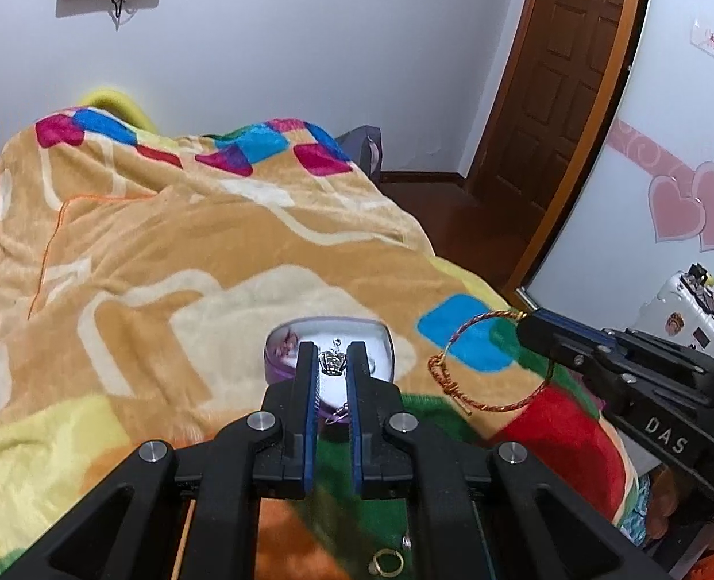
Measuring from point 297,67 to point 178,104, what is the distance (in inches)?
20.63

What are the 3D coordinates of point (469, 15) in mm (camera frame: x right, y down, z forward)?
(637, -1453, 1405)

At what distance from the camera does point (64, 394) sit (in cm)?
18.3

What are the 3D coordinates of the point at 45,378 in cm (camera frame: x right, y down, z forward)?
(-24.0, 7.5, 18.9)

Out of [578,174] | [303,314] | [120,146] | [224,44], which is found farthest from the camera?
[224,44]

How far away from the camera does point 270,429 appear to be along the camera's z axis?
7.7cm

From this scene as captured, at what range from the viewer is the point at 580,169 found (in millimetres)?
955

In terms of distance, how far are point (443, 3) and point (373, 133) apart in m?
0.843

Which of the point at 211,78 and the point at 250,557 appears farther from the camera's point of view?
the point at 211,78

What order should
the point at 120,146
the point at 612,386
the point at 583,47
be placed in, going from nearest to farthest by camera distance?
the point at 612,386
the point at 120,146
the point at 583,47

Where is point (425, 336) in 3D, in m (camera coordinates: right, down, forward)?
(0.065, 0.045, 0.329)

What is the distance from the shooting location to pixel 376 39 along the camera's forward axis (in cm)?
132.3

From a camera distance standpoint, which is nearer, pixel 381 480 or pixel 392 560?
pixel 381 480

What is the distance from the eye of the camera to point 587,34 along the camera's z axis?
3.802 feet

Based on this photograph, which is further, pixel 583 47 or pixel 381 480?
pixel 583 47

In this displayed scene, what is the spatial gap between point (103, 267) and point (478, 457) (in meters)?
0.362

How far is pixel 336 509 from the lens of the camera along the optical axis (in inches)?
7.50

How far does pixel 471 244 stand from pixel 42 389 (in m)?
1.778

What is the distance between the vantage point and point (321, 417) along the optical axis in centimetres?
22.0

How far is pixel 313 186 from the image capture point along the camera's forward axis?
2.242 ft

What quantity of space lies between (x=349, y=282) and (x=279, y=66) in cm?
129.1

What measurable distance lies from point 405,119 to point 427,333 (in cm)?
171.3

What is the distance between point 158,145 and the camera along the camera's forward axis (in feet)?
1.973
